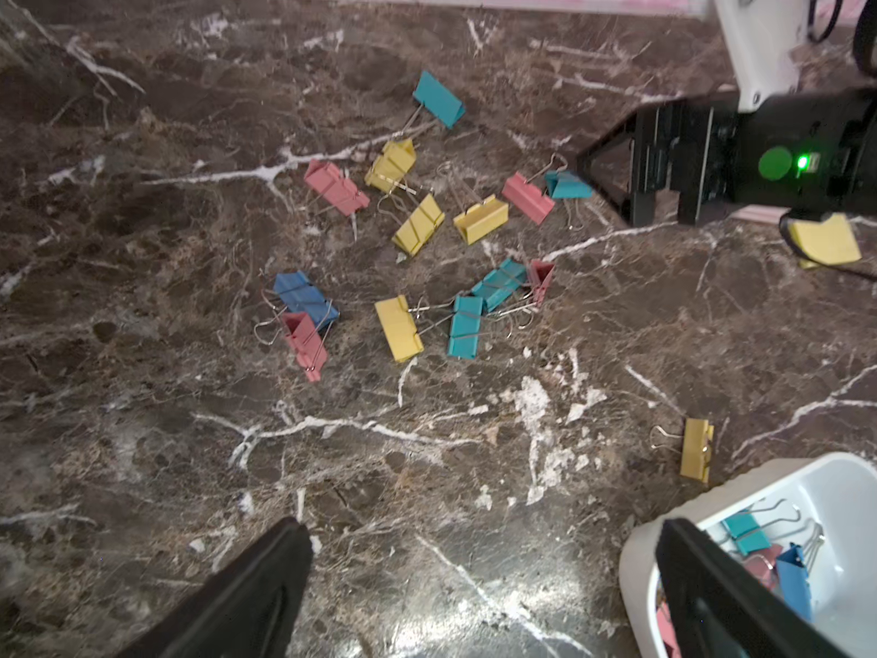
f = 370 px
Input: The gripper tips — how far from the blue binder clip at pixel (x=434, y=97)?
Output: 40 centimeters
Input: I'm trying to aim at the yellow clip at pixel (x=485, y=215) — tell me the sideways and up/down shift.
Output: right by 0 centimeters and up by 2 centimeters
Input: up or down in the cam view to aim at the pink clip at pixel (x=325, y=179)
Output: up
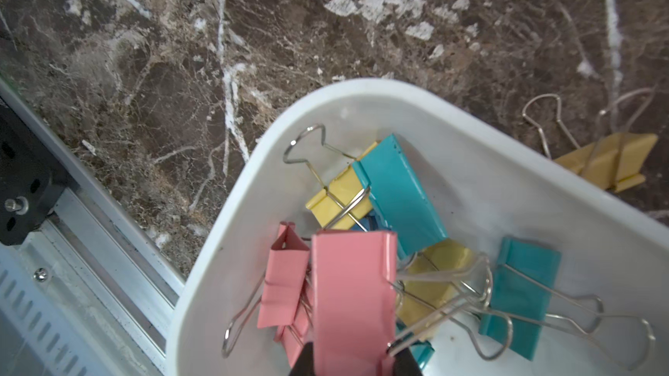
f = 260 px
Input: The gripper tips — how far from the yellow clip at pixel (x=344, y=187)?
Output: 7 centimeters
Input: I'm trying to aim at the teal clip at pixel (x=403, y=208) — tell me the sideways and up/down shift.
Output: right by 2 centimeters and up by 3 centimeters
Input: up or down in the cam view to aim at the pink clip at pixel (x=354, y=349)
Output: up
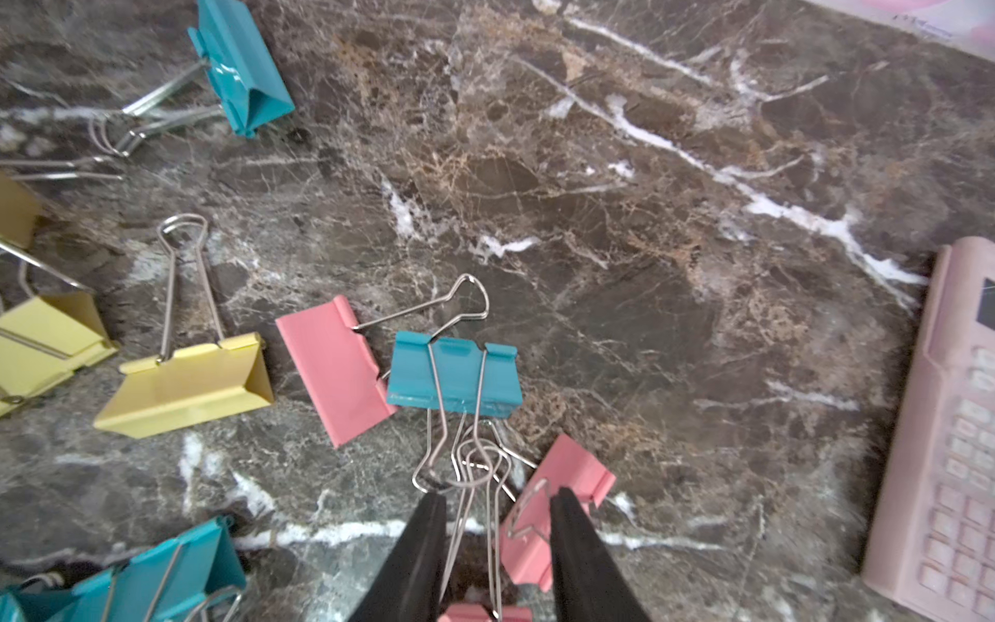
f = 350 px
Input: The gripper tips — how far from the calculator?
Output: 18 centimeters
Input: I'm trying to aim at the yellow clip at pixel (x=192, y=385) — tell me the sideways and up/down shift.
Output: left by 12 centimeters and up by 1 centimeter
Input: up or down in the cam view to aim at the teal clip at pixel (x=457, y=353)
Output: up
